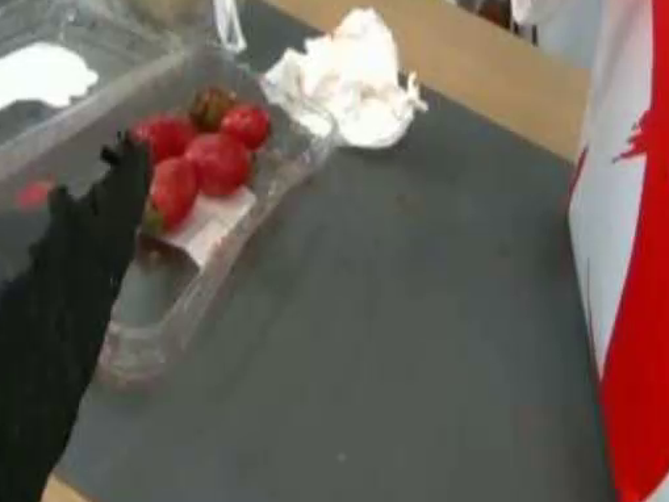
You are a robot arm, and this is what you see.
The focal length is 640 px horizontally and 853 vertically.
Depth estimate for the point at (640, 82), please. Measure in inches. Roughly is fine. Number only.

10

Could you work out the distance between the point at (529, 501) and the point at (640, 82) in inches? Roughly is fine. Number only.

6

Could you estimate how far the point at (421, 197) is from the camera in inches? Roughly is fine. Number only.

17

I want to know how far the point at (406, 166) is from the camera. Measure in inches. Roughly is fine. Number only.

17

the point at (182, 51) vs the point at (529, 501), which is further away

point at (182, 51)

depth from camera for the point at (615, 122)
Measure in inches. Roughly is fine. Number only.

11

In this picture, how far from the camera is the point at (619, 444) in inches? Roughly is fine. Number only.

10

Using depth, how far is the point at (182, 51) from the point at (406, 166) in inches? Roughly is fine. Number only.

6

